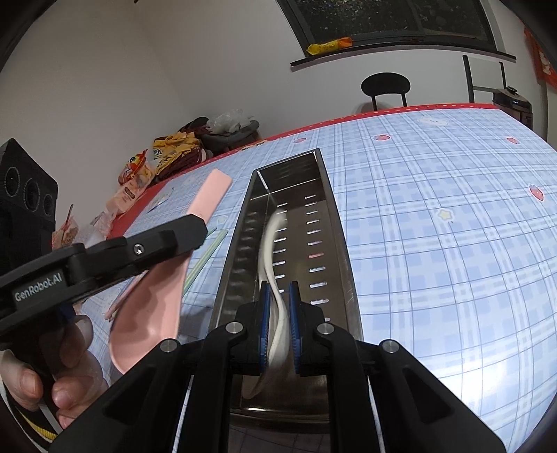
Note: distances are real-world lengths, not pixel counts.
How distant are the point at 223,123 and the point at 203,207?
1.050m

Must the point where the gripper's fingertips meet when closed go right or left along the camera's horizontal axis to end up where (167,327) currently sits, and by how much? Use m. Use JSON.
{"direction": "left", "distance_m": 0.061}

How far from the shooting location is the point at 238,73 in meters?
0.975

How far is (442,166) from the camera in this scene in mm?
200

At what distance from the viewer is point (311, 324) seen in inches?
3.28

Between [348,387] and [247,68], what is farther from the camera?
[247,68]

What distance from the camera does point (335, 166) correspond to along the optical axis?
0.962ft

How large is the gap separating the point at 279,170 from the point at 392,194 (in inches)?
5.85

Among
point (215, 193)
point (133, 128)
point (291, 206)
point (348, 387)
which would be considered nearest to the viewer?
point (348, 387)

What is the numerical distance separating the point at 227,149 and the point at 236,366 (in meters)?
1.127

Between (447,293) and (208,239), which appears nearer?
(447,293)

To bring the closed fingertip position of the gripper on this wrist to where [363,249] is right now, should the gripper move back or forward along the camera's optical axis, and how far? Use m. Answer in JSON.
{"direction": "forward", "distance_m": 0.045}

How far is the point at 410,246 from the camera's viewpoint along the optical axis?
0.504 ft

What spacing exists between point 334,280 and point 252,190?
0.472ft

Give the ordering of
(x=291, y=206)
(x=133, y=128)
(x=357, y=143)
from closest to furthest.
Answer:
(x=291, y=206) < (x=357, y=143) < (x=133, y=128)

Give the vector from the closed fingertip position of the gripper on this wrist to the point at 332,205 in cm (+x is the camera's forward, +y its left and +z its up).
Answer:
(3.9, -4.4, 5.7)

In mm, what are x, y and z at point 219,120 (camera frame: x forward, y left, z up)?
(1001, 308, 593)

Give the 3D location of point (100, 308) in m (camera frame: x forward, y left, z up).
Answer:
(0.284, 0.336, -0.145)

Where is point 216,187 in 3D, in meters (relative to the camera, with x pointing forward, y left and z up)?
(0.133, 0.039, 0.028)

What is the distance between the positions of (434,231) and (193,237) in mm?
188

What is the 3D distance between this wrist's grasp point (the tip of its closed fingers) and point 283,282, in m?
0.056

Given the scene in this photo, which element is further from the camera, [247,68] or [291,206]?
[247,68]

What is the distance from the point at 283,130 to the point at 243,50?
0.561 metres

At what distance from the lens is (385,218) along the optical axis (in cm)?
18.7

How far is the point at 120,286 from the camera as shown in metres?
0.302

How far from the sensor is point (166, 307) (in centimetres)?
10.1

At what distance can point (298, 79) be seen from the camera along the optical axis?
3.120ft
